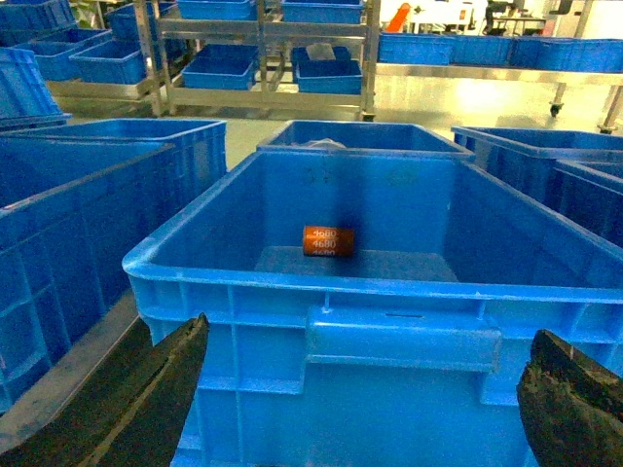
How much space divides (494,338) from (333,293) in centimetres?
8.7

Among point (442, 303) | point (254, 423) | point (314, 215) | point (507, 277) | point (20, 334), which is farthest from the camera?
point (314, 215)

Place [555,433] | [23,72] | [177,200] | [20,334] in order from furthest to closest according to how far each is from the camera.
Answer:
[23,72] > [177,200] > [20,334] > [555,433]

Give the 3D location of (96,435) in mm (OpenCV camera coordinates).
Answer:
(-37, 32, 65)

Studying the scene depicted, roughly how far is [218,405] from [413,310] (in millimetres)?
137

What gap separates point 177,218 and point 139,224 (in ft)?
0.894

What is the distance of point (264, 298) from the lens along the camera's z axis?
0.213 meters

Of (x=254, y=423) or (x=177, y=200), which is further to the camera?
(x=177, y=200)

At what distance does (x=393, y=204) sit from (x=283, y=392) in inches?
16.91

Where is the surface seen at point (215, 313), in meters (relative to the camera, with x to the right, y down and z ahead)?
(-0.059, 0.041, 0.222)

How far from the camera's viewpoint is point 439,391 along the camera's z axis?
238 mm

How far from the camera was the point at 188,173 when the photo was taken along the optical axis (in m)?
0.778

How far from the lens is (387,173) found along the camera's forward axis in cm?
59.7

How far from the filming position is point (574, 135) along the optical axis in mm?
1011

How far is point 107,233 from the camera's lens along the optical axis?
0.449m

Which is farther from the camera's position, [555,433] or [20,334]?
[20,334]

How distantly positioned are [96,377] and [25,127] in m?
0.851

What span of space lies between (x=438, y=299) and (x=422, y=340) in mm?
23

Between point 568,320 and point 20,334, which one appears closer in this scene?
point 568,320

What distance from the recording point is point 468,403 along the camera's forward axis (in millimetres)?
242

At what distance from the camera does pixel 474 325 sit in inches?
8.19

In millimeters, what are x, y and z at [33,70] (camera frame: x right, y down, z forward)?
(-715, -431, 976)

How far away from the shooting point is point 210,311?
0.729 feet
